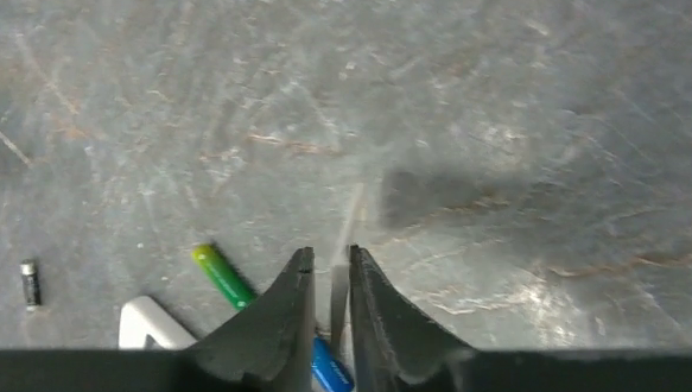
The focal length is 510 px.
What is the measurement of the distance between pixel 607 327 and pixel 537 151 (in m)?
0.053

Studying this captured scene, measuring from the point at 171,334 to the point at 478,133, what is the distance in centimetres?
19.9

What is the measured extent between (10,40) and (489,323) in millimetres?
361

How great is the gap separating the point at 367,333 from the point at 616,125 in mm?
90

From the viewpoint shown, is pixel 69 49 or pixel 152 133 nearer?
pixel 152 133

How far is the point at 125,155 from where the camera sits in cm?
28.3

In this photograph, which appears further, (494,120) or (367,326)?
(494,120)

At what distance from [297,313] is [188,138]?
17.1 cm

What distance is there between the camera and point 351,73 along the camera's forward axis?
18.0cm

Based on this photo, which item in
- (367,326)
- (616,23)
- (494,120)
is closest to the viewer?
(367,326)

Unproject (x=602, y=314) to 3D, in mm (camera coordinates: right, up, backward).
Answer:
(72, -33, -145)

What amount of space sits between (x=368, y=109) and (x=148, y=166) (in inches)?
5.75

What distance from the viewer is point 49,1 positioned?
0.986ft

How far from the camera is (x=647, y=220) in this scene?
133 mm

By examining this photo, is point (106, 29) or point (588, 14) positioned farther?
point (106, 29)

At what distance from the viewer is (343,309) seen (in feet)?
0.674

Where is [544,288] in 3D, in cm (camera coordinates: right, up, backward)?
(5.9, -2.8, -15.4)

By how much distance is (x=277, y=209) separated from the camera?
0.217 meters

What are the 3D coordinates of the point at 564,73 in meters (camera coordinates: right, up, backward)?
(0.059, 0.033, -0.138)

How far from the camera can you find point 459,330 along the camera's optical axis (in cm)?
17.5

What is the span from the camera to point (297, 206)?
0.686 feet

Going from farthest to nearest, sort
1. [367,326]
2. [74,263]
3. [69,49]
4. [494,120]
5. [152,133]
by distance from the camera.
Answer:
1. [74,263]
2. [69,49]
3. [152,133]
4. [494,120]
5. [367,326]

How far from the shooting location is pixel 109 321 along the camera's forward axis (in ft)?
1.112
